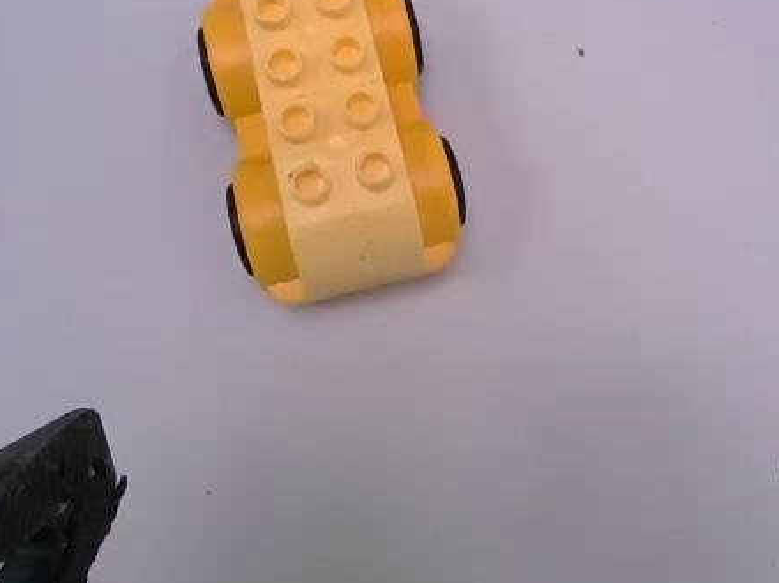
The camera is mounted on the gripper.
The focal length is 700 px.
Measured from the fingertips, the studded yellow block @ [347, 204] is 8.2 cm away.
